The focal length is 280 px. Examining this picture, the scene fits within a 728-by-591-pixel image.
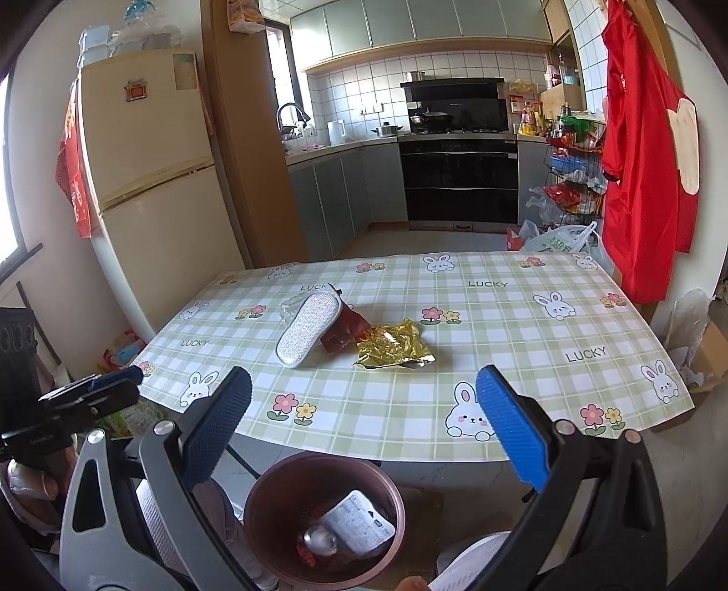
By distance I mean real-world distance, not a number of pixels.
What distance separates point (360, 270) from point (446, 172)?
5.275 ft

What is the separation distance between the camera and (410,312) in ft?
1.83

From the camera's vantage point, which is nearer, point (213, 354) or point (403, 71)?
point (213, 354)

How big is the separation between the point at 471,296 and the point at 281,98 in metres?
2.58

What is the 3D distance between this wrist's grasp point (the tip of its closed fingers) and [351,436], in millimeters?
262

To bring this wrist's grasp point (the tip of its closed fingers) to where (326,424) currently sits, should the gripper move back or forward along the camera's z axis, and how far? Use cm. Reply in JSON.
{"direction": "forward", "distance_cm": 23.1}

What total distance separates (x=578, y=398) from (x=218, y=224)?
1.13m

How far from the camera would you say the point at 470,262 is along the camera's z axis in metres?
0.70

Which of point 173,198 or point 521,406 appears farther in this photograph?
point 173,198

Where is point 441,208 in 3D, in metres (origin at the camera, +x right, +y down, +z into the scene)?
(0.619, -0.668, 2.136)

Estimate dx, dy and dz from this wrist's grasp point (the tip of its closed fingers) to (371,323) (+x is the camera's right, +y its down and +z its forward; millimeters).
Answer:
(12, 26, 420)

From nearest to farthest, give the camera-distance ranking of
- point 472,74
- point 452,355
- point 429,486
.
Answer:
point 452,355 < point 429,486 < point 472,74

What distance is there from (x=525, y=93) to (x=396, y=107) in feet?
4.06

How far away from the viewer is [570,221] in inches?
49.02

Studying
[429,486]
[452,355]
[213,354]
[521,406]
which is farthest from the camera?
[429,486]

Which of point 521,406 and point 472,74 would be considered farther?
point 472,74

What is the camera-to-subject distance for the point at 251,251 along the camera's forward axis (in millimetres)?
1095

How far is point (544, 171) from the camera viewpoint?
1.58m

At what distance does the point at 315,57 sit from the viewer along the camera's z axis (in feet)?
6.30

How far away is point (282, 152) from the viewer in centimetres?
111.0

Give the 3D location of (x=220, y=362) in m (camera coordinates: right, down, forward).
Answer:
(-0.295, 0.145, 0.506)

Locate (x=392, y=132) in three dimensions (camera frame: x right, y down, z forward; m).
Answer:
(0.261, -1.472, 2.302)

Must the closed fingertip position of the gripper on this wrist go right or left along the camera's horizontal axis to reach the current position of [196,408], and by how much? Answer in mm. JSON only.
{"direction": "left", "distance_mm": 60}

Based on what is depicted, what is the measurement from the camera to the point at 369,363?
0.41 meters

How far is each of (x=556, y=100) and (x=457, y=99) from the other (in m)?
0.91

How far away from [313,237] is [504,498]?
1553mm

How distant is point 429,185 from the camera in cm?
206.2
